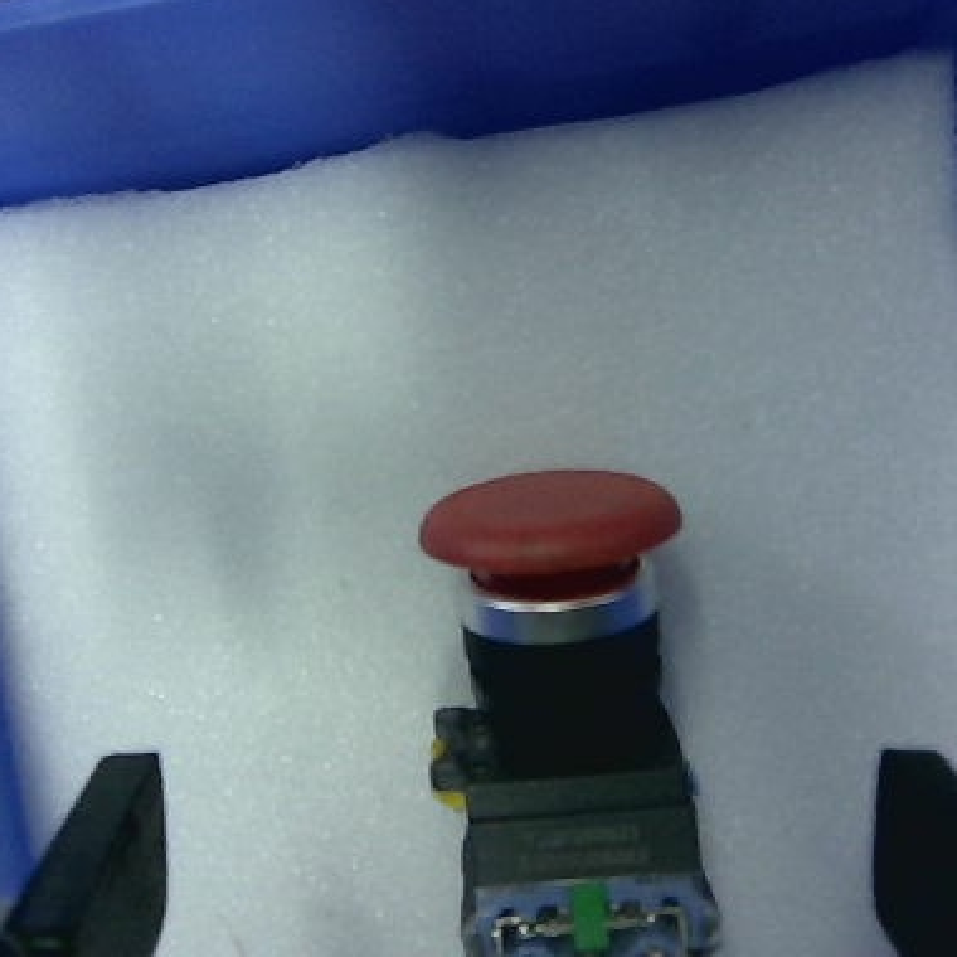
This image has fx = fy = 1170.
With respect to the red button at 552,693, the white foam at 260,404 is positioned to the left in the frame.
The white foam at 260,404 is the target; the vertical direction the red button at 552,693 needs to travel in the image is up.
